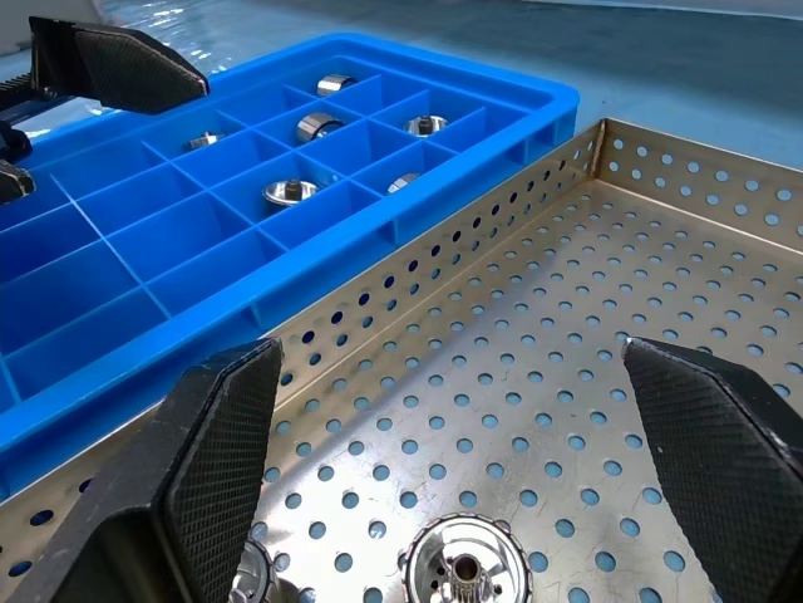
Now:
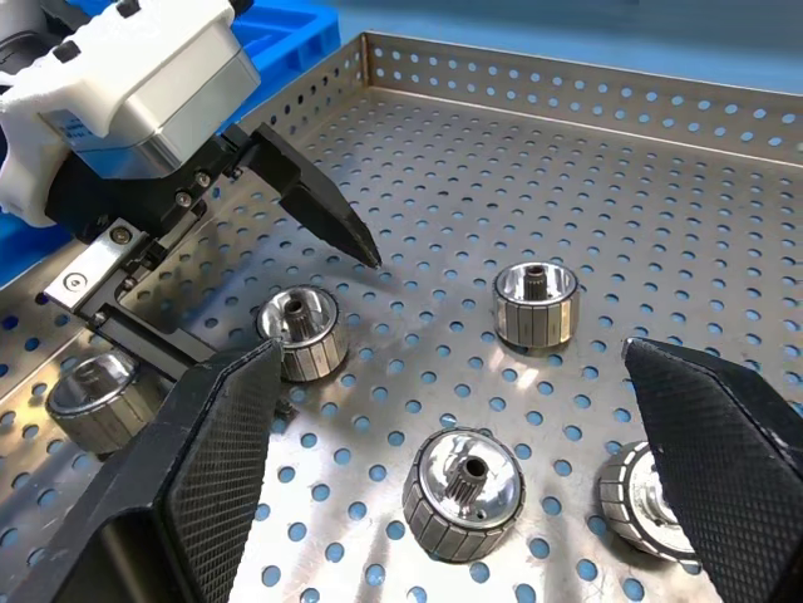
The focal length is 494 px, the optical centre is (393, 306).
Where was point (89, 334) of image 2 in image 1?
hidden
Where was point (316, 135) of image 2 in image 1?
[522, 237]
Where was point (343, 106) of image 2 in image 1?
[559, 202]
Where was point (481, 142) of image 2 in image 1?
[751, 293]
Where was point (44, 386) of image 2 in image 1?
hidden
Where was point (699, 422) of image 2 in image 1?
on the gripper
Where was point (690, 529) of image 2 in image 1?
on the gripper
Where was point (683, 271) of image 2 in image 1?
out of view
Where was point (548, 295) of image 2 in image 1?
out of view
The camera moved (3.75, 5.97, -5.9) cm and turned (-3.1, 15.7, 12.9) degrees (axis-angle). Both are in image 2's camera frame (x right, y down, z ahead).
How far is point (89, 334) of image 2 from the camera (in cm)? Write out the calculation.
In image 1: hidden, so can't triangulate
Estimated depth ≈ 22.4 cm
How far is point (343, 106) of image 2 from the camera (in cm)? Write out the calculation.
In image 1: (559, 202)
Lens distortion: small
Without the rotation = (559, 202) rotated by (3.1, -15.7, -12.9) degrees = (391, 161)
Disparity in y = 161 − 106 = 55 px
Pixels from centre = 161 − 306 = -145 px
Depth = (focal length × move down − pixels from centre × move ahead) ÷ disparity = (494 × 5.97 − (-145) × (-5.9)) ÷ 55 = (2949.18 − 855.5) ÷ 55 = 2093.68 ÷ 55 = 38.1 cm
